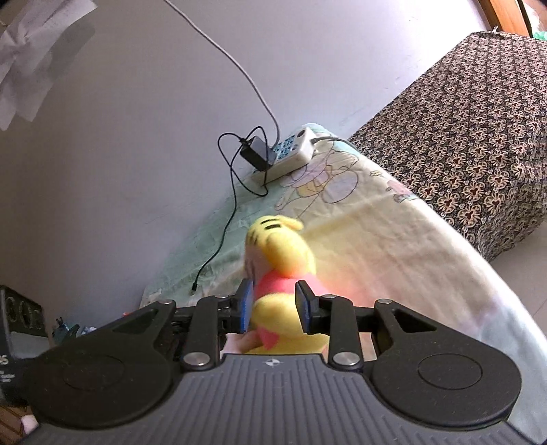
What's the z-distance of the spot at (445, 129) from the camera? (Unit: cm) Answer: The camera is 42.8 centimetres from the spot at (445, 129).
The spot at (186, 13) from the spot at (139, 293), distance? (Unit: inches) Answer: They're about 35.8 inches apart.
